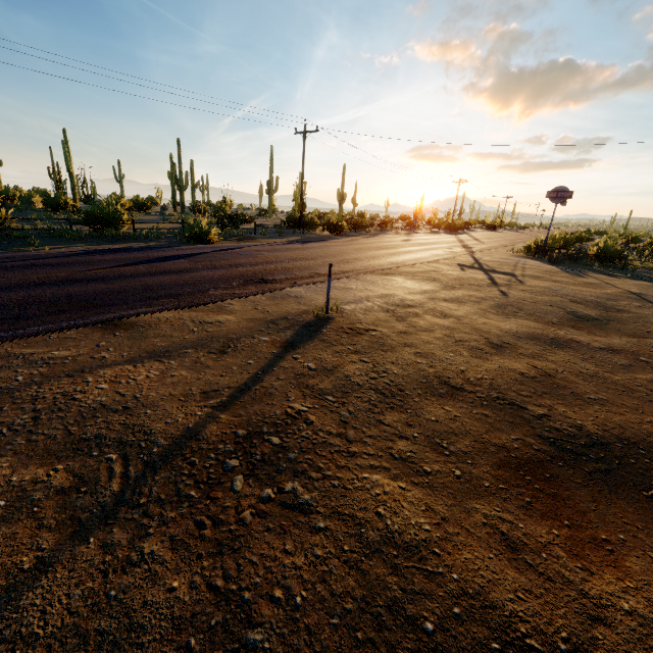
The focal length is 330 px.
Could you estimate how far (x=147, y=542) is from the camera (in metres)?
2.26

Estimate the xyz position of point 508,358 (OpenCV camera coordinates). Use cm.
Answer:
(329, 58, 590)

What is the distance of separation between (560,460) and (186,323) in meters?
5.84

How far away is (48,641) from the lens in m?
1.73

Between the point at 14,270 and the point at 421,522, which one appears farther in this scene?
the point at 14,270

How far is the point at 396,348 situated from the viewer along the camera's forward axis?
5.84 meters

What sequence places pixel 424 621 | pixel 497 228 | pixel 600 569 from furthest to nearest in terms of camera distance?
1. pixel 497 228
2. pixel 600 569
3. pixel 424 621

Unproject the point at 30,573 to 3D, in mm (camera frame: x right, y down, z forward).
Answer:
(-1826, 1525, 2012)

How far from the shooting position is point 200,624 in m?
1.85

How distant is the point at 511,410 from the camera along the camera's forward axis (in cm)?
433

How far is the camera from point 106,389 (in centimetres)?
378

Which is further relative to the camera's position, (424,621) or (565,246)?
(565,246)

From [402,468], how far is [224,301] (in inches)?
218

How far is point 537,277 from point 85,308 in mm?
16811

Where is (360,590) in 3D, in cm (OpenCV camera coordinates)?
(22, 170, 210)

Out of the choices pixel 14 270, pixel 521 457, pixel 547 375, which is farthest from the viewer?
pixel 14 270

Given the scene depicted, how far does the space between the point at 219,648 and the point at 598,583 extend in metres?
2.58

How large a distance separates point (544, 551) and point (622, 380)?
15.8ft

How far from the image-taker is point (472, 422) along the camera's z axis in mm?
3992

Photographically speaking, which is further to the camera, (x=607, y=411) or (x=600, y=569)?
(x=607, y=411)

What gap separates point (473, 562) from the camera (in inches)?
92.9

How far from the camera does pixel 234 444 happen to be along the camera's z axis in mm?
3240

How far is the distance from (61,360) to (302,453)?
3.60 m
